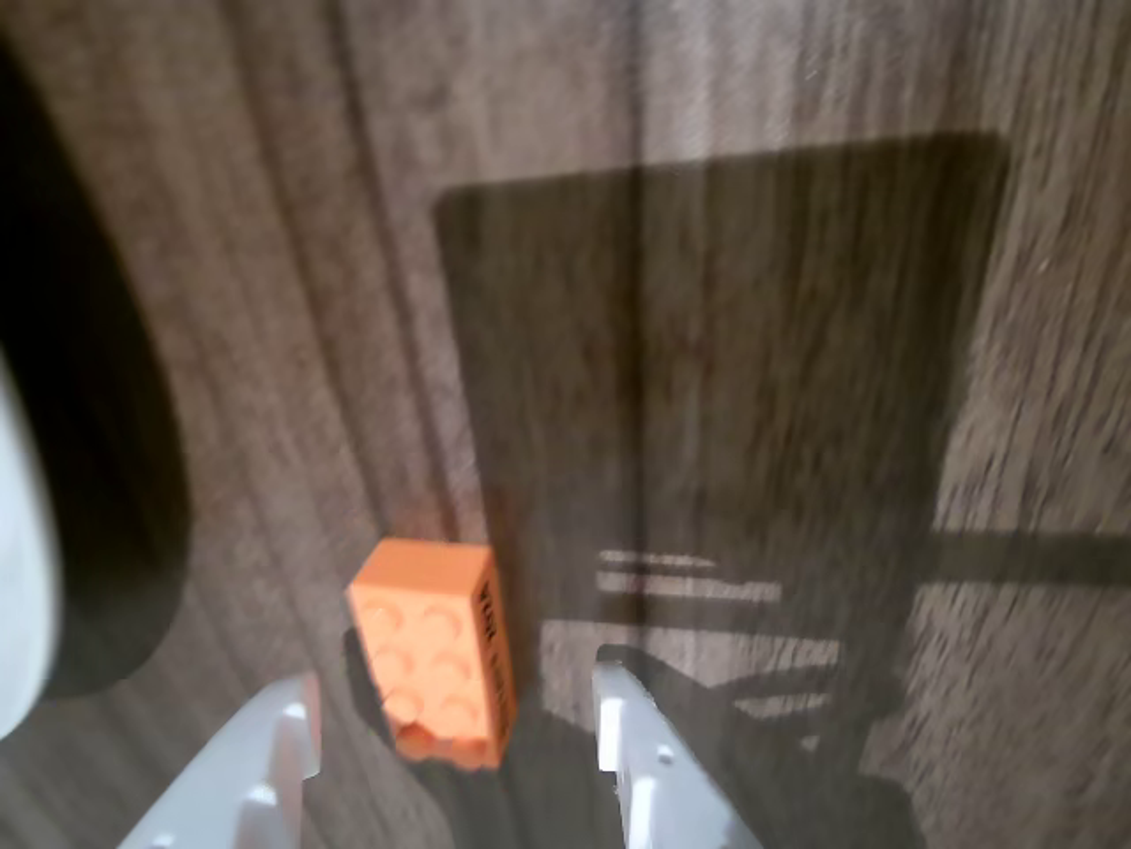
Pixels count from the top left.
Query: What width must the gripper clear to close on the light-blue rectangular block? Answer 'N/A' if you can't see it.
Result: N/A
